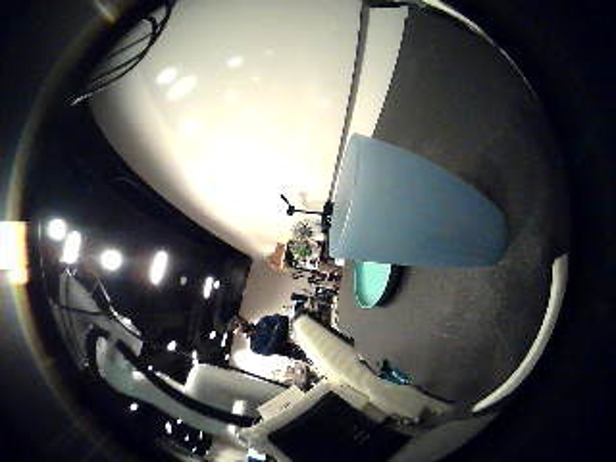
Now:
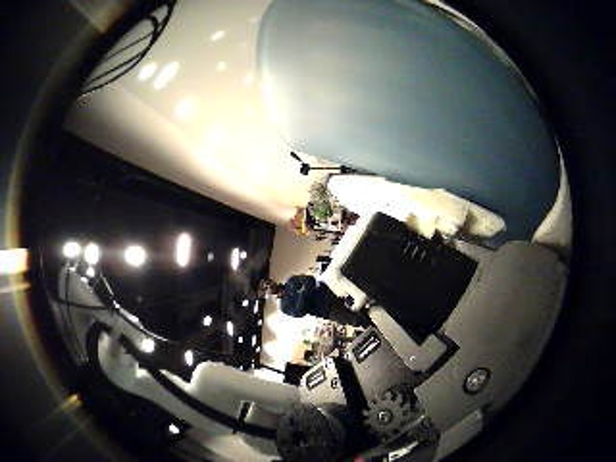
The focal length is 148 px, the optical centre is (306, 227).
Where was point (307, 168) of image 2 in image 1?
[292, 210]
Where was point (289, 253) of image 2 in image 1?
[264, 289]
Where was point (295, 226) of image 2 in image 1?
[273, 262]
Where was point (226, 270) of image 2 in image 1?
[197, 297]
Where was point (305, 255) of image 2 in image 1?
[280, 292]
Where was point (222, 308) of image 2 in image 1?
[188, 336]
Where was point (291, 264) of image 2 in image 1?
[265, 302]
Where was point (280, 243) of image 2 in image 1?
[255, 278]
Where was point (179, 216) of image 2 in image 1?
[160, 231]
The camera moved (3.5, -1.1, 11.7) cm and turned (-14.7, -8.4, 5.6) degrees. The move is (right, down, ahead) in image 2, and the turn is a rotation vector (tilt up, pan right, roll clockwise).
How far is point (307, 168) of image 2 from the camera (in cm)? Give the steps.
In image 1: (292, 210)
Lens distortion: small
With the camera's turn undone = (292, 210) rotated by (14.7, 8.4, -5.6) degrees = (310, 170)
Disparity in x = 310 − 307 = 3 px, too small to triangulate
Estimated depth ≈ 122.4 cm
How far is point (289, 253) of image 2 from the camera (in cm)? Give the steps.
In image 1: (264, 289)
Lens distortion: small
With the camera's turn undone = (264, 289) rotated by (14.7, 8.4, -5.6) degrees = (293, 249)
Disparity in x = 293 − 289 = 4 px, too small to triangulate
Estimated depth ≈ 572.8 cm
